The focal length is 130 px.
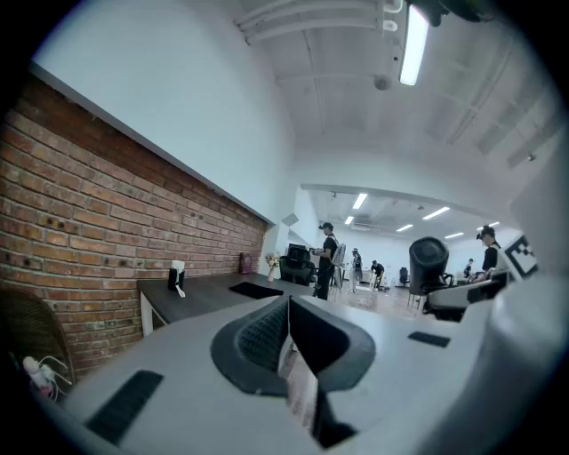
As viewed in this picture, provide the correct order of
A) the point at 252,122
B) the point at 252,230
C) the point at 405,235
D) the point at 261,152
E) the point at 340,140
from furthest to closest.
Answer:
the point at 405,235 → the point at 340,140 → the point at 252,230 → the point at 261,152 → the point at 252,122

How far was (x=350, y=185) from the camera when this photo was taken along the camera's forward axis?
70.17 inches

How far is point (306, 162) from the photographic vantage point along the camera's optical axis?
2.07m

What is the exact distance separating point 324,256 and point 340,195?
2512mm

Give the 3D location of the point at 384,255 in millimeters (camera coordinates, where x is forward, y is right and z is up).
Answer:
(5063, 4323, -1178)

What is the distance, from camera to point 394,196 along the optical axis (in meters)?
1.70

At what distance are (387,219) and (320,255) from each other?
4961 millimetres

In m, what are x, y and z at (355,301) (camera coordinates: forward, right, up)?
(3.192, 1.905, -2.017)

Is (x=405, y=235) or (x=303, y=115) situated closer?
(x=303, y=115)

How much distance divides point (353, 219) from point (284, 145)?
4.75m

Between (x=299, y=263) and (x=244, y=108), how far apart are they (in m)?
1.75

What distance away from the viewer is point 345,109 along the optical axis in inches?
62.44

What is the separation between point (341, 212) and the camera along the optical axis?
531.1cm

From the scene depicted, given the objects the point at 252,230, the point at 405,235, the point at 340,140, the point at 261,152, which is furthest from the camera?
the point at 405,235

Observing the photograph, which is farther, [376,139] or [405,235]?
[405,235]

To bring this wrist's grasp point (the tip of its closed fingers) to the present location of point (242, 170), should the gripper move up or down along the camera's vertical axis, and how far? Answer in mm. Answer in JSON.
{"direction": "up", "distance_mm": 544}

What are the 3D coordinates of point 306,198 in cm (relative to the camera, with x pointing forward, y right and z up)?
(348.4, 53.8, 80.2)

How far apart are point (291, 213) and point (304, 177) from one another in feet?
2.19

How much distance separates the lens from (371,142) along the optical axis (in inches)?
71.12

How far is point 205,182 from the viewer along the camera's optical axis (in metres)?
0.80

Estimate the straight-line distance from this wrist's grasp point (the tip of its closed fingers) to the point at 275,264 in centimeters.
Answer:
121.7

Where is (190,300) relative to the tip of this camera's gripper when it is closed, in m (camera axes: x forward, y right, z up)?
(0.419, -0.475, -0.301)

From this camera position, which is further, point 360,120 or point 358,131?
point 358,131

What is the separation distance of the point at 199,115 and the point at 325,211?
5364mm

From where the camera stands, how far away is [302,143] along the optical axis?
217.7 centimetres

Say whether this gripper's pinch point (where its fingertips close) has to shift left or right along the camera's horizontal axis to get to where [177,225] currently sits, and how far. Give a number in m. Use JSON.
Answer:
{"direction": "left", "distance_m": 0.695}

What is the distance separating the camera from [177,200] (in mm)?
690
